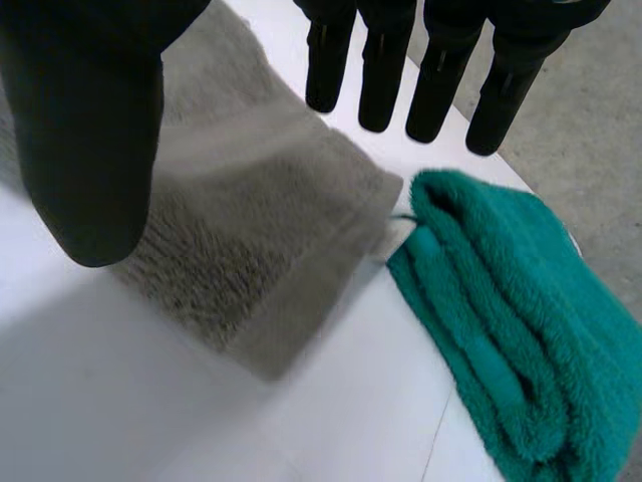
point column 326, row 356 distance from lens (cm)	17.8
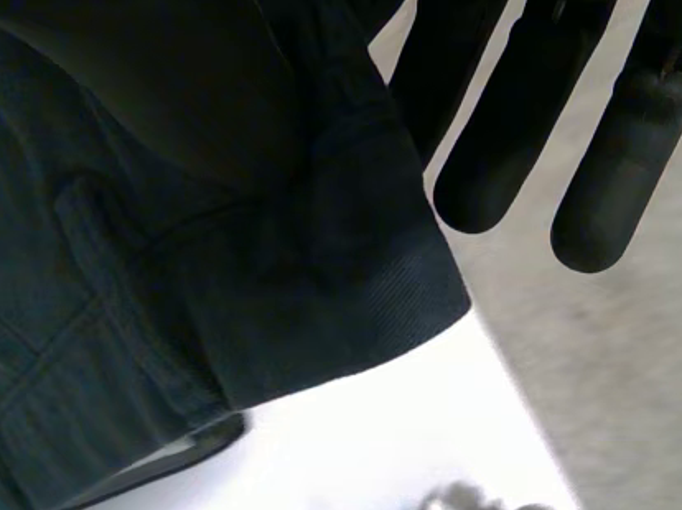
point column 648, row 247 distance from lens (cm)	64.3
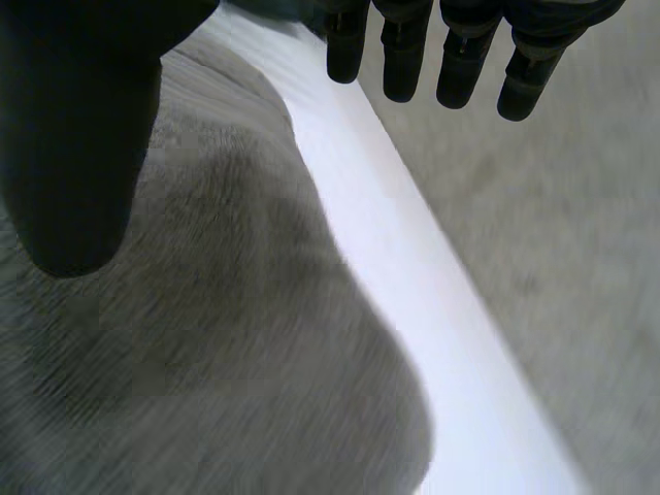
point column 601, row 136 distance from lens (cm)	54.1
